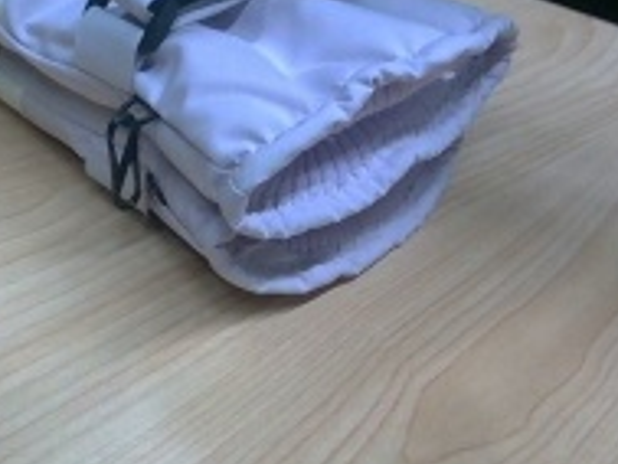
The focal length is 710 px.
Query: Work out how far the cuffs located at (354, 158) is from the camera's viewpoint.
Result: It's roughly 197 mm from the lens.
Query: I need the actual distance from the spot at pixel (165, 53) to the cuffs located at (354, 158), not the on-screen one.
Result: About 59 mm, straight-line.
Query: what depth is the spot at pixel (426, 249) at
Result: I'd estimate 231 mm.
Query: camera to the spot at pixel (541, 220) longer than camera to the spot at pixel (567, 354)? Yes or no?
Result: Yes
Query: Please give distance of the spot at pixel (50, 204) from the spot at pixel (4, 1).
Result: Roughly 64 mm in a straight line.
